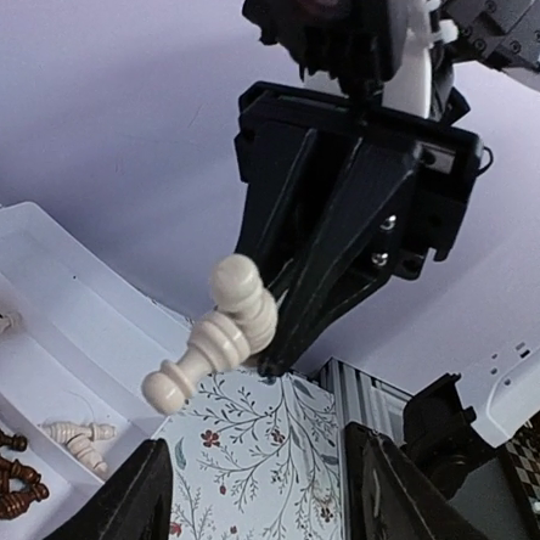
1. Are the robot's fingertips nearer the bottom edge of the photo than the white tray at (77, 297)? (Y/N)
Y
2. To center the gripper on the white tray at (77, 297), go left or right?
left
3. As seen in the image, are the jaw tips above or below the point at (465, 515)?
above
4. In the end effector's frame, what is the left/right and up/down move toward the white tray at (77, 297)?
left: 19.0 centimetres and down: 12.0 centimetres
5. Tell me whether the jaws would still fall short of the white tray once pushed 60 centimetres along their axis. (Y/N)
N
